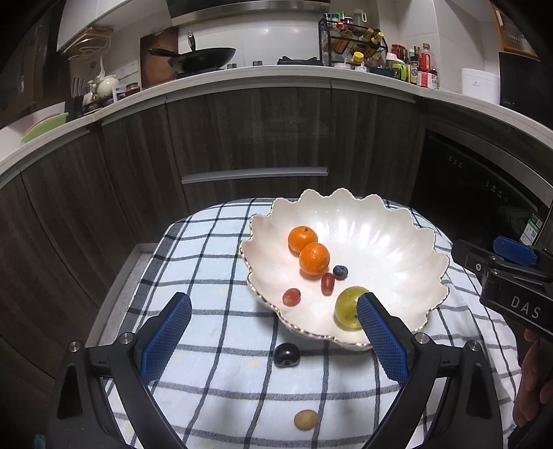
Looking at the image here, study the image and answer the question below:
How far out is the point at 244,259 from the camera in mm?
243

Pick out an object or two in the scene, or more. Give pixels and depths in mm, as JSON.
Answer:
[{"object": "dark fruit", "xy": [286, 354], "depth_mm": 192}, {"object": "checked table", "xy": [214, 390], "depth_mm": 173}]

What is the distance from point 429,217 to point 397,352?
2.775 ft

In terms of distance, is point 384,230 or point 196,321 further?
point 384,230

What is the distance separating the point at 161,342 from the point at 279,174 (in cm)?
76.4

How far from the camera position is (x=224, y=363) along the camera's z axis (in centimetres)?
20.0

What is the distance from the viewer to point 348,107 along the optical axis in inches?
24.31

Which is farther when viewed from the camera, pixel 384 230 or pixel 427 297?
pixel 384 230

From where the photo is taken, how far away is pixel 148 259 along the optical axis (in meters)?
1.00

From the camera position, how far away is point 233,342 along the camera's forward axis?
222mm

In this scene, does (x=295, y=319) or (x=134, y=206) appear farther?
(x=134, y=206)

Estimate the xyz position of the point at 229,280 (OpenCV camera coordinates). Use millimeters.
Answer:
(-64, 65, 297)

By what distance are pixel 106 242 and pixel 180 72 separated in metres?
0.85

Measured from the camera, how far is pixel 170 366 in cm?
19.0

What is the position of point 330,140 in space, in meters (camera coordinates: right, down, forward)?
(0.206, -0.345, 0.701)

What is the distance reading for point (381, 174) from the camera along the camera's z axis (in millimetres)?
776

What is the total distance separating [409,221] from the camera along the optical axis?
0.979 feet

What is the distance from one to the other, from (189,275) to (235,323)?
0.365 ft
